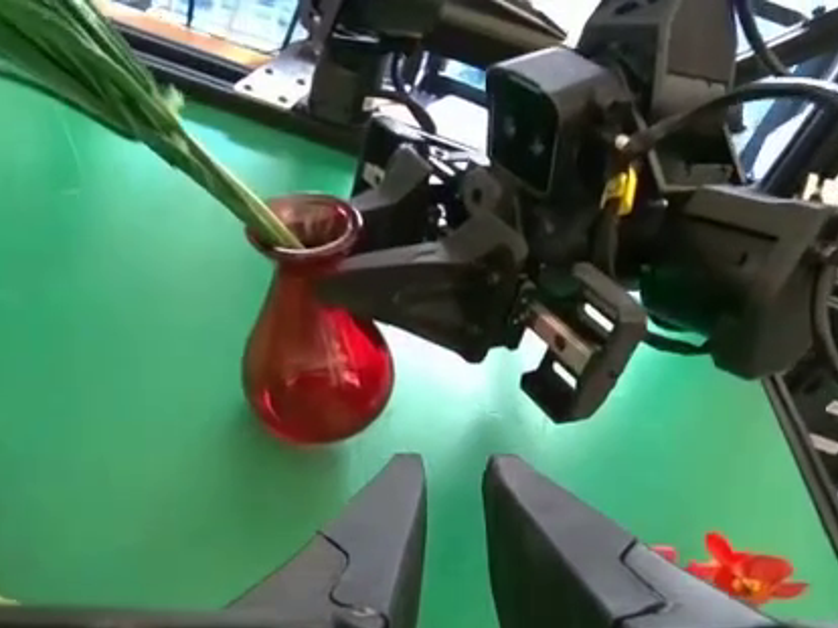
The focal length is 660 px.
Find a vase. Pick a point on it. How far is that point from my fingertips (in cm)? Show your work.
Where the fingertips would meet: at (439, 486), depth ~ 11.0 cm
Vase: at (316, 357), depth ~ 26.1 cm
Ahead = object depth - fingertip depth = 26.1 - 11.0 = 15.1 cm
Right of the fingertips ~ -3.5 cm
Down from the fingertips ~ -2.5 cm
Distance = sqrt(ahead**2 + right**2 + down**2) = sqrt(15.1**2 + (-3.5)**2 + (-2.5)**2) = 15.7 cm
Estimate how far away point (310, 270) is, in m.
0.245
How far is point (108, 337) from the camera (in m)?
0.324
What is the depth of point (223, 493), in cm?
27.7
